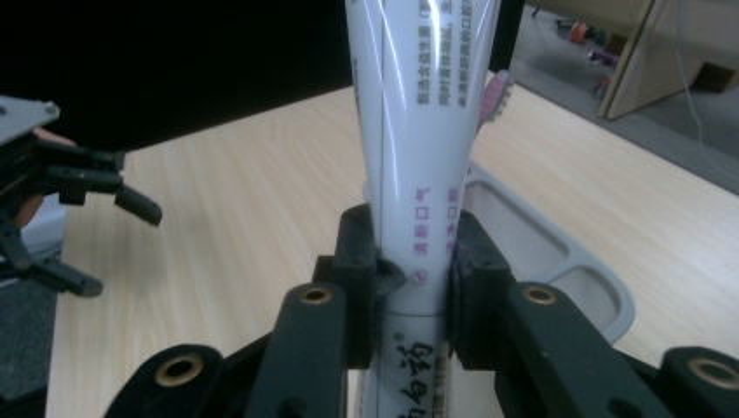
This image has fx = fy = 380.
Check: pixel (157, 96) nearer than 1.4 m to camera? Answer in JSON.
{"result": true}

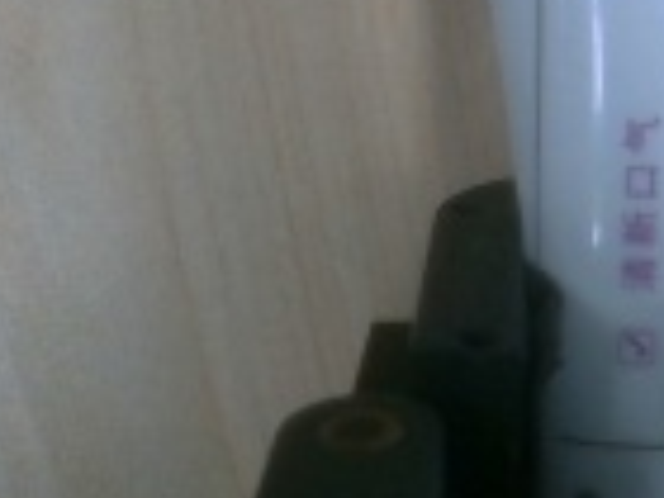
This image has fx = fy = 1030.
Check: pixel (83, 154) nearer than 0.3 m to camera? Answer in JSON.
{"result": true}

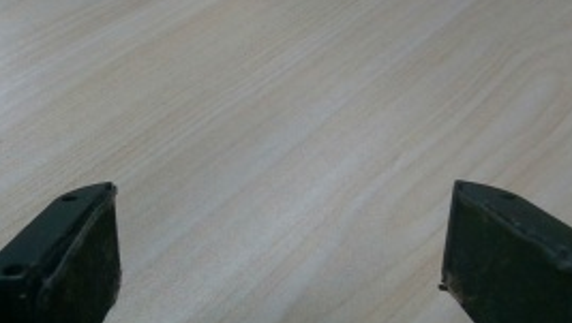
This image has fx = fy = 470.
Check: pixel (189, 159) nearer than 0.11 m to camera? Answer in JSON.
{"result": false}

